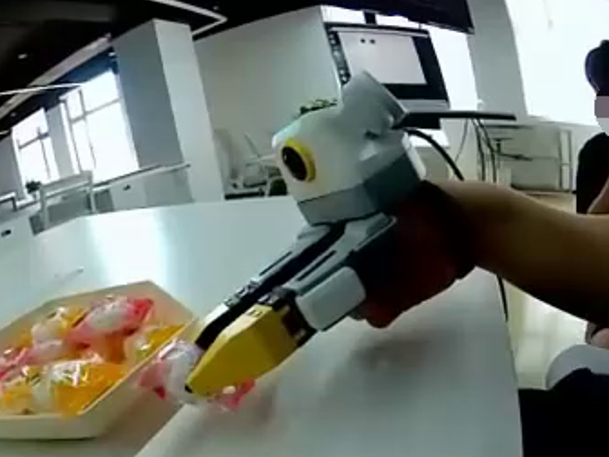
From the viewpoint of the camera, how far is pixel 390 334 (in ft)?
0.88

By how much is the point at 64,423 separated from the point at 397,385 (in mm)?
195

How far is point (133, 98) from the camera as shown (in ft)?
12.89

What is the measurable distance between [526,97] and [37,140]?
662.5cm

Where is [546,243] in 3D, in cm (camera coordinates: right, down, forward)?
(17.7, 0.3, 23.6)

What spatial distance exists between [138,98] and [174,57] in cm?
64.0

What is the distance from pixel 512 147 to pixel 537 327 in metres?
3.11

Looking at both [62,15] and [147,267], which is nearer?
[147,267]

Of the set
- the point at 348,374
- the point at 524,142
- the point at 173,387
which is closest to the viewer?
the point at 173,387

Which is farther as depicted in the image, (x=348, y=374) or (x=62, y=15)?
(x=62, y=15)

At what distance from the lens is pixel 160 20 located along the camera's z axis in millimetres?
3720

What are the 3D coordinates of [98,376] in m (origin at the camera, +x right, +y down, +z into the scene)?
(-0.116, 0.083, 0.183)

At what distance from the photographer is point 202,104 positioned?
4.27 metres

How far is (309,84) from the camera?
457.5cm

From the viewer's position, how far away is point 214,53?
4732 mm

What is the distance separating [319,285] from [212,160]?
435.5 cm

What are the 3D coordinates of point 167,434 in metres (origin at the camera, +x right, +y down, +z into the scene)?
(-0.074, 0.115, 0.182)

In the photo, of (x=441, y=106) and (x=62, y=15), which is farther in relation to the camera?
(x=62, y=15)

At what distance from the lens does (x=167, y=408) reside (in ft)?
0.67

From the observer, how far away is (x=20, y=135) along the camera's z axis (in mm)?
4640

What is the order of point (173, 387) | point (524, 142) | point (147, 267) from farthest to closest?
point (524, 142)
point (147, 267)
point (173, 387)

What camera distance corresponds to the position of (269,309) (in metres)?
0.18

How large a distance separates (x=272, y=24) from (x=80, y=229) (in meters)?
4.43
